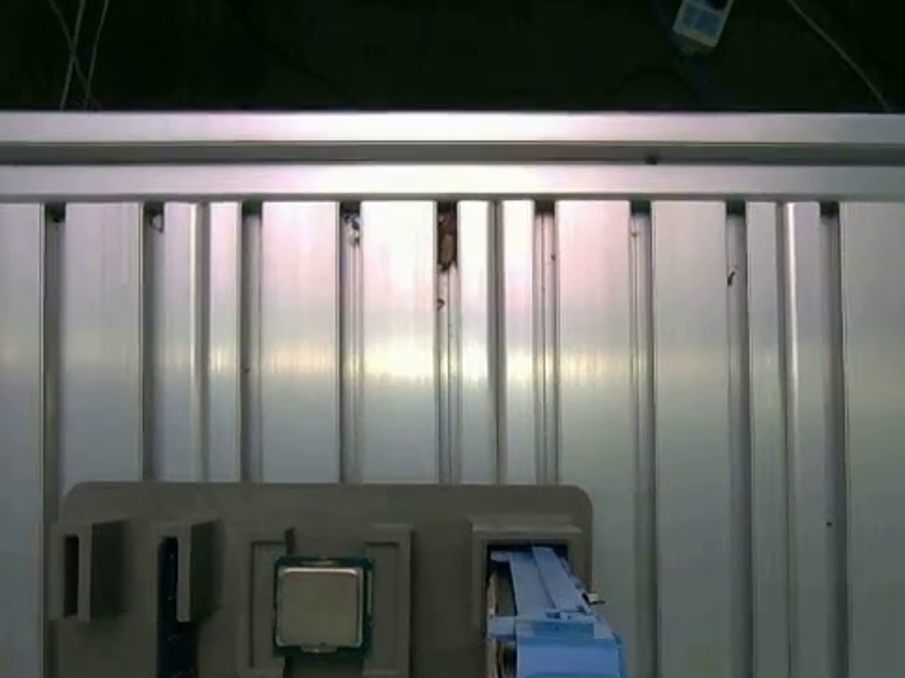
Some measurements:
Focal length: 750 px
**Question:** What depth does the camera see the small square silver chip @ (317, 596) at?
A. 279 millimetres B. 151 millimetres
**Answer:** A

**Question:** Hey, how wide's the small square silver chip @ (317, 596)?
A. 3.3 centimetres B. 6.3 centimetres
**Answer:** A

